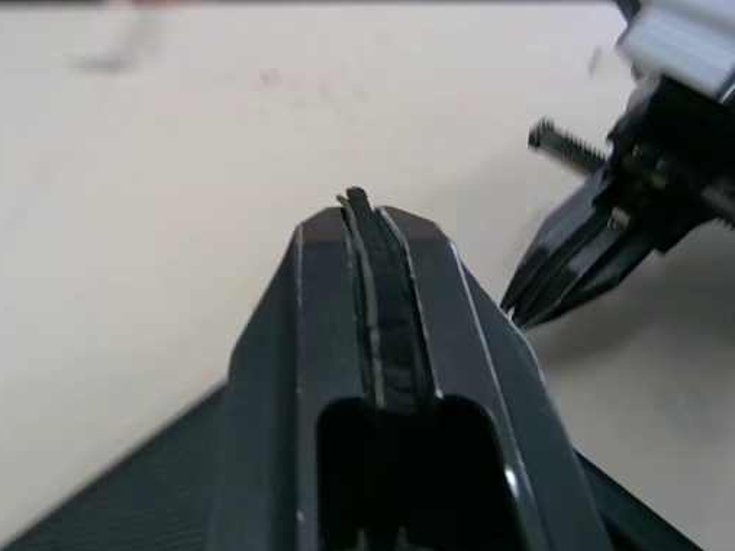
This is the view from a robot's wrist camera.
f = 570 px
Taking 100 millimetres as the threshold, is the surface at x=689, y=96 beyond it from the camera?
Yes.

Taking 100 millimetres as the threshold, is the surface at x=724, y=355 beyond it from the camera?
Yes.

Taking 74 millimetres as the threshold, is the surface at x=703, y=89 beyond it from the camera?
Yes.

